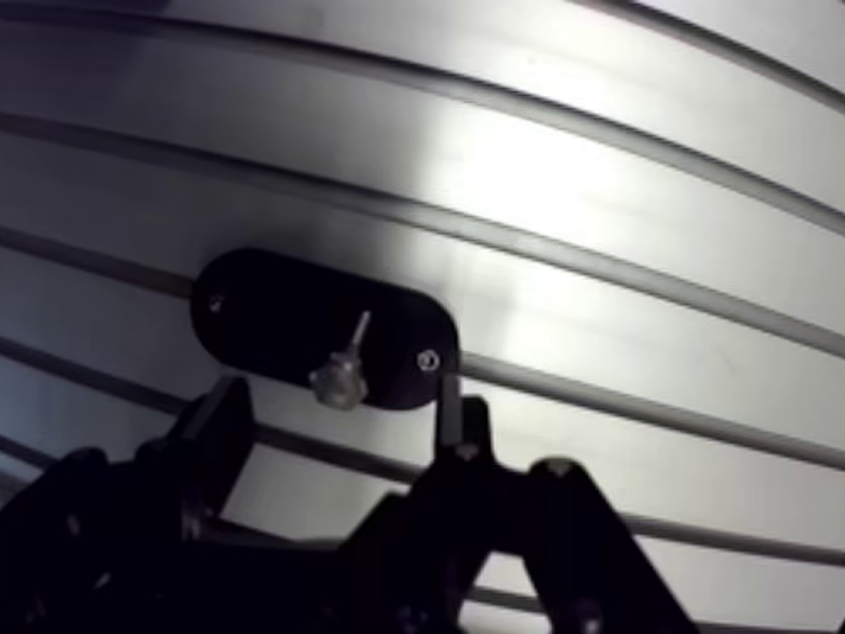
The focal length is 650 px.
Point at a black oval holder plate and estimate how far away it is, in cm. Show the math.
Pixel: (277, 307)
Edges: (193, 294), (457, 365)
Apparent span = √((457 − 193)² + (365 − 294)²) = 273 px
Actual span ≈ 10.3 cm
Depth = focal length × actual span / apparent span = 650 × 10.3 / 273 = 24.5 cm
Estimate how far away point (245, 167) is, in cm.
23.3
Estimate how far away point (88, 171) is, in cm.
22.7
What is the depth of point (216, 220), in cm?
23.3
